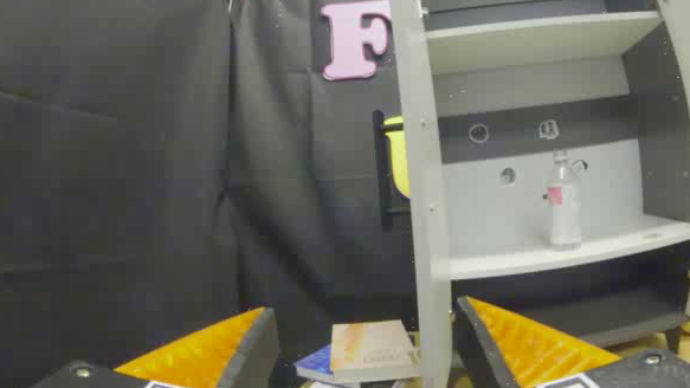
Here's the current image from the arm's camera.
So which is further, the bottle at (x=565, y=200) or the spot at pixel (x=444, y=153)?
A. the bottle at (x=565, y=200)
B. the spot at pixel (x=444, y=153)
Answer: B.
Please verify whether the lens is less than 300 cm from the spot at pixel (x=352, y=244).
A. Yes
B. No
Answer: A.
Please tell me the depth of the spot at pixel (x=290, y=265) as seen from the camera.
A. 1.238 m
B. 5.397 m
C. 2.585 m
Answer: A.
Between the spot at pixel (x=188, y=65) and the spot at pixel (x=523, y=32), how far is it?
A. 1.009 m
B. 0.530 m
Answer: A.
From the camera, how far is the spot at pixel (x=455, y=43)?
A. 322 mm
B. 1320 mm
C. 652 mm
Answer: C.
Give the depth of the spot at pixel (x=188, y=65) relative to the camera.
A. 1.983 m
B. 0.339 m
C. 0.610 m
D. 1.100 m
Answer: D.
